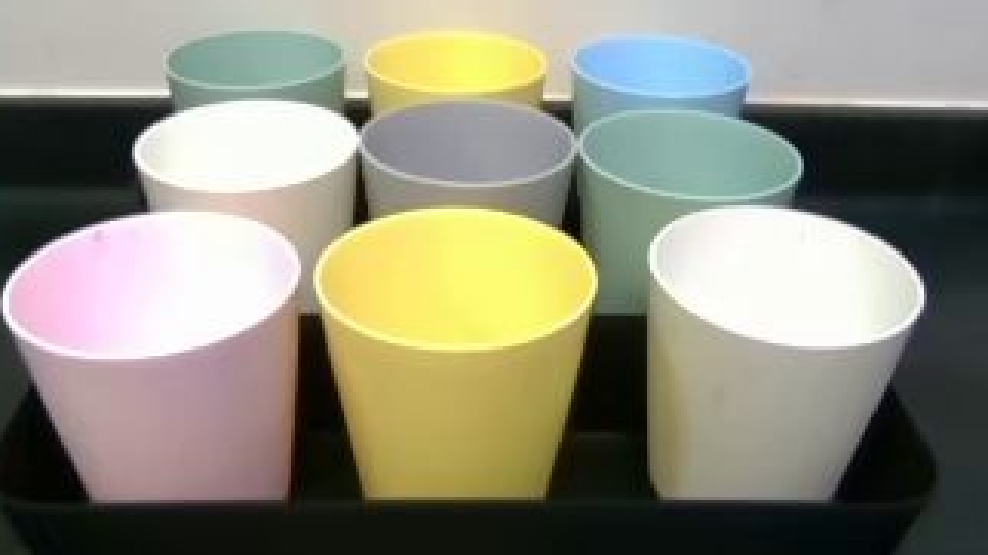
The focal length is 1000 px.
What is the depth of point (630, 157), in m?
0.363
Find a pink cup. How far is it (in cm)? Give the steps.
Location: (151, 302)
Edges: (151, 216), (151, 498)
Apparent span = 498 - 216 = 282 px
Physical span ~ 7.8 cm
Distance = focal length * physical span / apparent span = 1000 * 7.8 / 282 = 27.7 cm
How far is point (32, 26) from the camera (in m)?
0.455
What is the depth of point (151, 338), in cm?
28.3
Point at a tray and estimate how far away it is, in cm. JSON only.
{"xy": [615, 544], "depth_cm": 26.5}
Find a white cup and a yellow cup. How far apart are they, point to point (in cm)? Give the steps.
White cup: at (787, 305), depth ~ 29.5 cm
Yellow cup: at (458, 286), depth ~ 29.4 cm
Offset in the image plane ~ 9.7 cm
Depth offset = 29.5 - 29.4 = 0.1 cm
Distance = sqrt(offset in the image plane**2 + depth offset**2) = sqrt(9.7**2 + 0.1**2) = 9.7 cm
